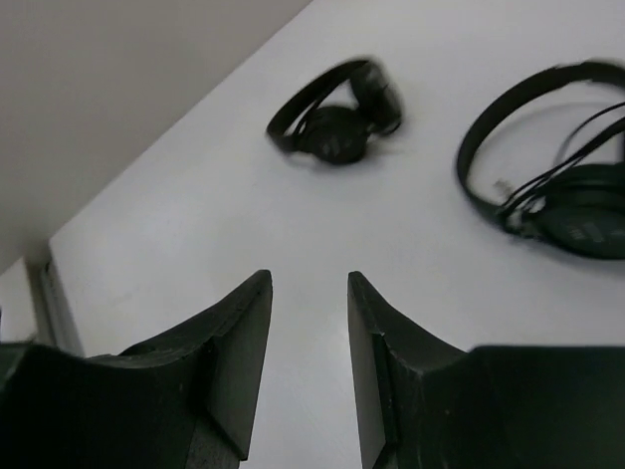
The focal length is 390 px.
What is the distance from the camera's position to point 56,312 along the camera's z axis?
20.98 inches

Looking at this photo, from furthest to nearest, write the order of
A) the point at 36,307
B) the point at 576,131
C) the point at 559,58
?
1. the point at 36,307
2. the point at 559,58
3. the point at 576,131

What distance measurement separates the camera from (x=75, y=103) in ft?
1.89

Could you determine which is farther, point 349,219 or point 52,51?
point 52,51

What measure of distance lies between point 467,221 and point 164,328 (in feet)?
1.01

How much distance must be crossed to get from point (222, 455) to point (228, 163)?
47.2 cm

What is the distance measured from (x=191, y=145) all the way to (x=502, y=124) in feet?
1.43

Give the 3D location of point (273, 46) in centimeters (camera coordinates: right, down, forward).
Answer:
(-6.9, -32.9, 67.8)

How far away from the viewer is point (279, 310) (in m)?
0.35

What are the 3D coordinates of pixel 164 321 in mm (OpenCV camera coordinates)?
(-152, 89, 406)

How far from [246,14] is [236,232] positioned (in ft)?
1.45

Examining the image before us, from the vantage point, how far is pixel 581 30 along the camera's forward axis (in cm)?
38.1

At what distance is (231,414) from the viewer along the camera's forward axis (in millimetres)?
89

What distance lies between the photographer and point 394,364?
64mm

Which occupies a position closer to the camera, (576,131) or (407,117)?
(576,131)

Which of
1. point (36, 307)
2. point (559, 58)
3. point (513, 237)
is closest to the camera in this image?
point (513, 237)

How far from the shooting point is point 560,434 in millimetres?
29

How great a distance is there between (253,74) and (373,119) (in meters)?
0.34

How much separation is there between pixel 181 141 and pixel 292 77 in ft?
0.66

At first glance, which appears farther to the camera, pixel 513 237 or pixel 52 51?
pixel 52 51

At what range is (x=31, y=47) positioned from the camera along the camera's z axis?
52.3cm

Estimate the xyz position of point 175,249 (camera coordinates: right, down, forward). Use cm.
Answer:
(-16.2, 1.7, 46.7)

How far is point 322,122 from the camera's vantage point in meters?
0.38
